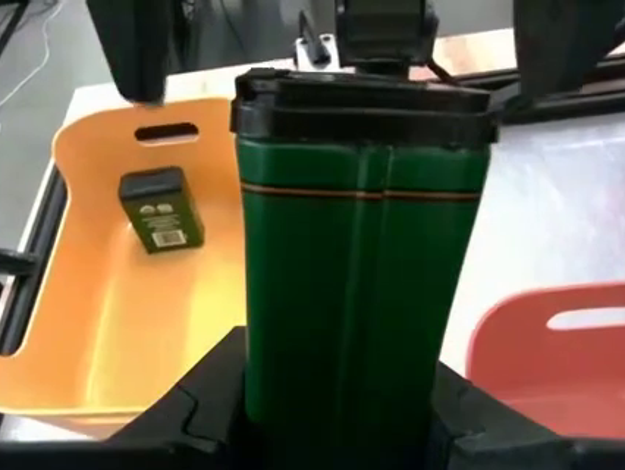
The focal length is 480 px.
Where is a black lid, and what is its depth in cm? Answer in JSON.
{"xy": [294, 105], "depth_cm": 5.8}
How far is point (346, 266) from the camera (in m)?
0.063
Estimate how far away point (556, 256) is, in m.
0.414
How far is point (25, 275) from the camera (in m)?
0.464
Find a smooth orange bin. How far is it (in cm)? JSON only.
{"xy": [137, 309], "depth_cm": 44.2}
